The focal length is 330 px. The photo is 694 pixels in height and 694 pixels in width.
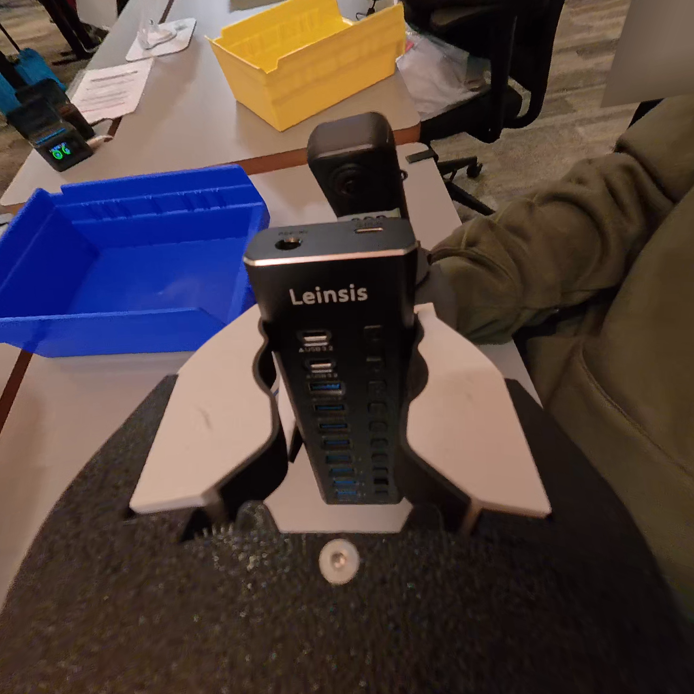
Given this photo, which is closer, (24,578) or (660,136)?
(24,578)

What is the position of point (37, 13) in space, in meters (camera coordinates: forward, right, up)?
(3.639, -3.636, 3.907)

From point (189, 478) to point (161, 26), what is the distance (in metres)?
1.343

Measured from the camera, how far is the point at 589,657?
0.042 meters

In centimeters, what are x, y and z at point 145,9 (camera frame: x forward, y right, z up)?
(100.1, -64.8, 108.0)

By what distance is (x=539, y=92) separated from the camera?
3.032 feet

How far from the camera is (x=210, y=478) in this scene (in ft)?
0.212

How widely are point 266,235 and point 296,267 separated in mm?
19

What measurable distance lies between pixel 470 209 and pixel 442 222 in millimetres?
1167

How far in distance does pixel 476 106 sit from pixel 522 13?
0.786 feet

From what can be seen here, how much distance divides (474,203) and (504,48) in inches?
23.40

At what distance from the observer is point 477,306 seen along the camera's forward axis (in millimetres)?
293

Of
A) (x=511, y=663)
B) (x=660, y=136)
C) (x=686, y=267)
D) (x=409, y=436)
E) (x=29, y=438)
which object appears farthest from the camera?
(x=29, y=438)

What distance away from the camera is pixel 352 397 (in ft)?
0.435

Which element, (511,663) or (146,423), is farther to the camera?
(146,423)

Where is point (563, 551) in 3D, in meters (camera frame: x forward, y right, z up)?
(0.056, 0.036, -0.034)

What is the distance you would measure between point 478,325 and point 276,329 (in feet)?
0.806

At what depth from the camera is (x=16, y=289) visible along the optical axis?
381mm

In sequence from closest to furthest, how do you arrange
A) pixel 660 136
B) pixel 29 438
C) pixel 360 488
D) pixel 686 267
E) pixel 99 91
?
pixel 360 488
pixel 686 267
pixel 660 136
pixel 29 438
pixel 99 91

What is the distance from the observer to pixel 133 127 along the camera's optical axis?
64.3cm

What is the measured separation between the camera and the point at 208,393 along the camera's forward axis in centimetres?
8.4

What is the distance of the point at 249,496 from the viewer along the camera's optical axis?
0.069 m

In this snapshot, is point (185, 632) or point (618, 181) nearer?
point (185, 632)
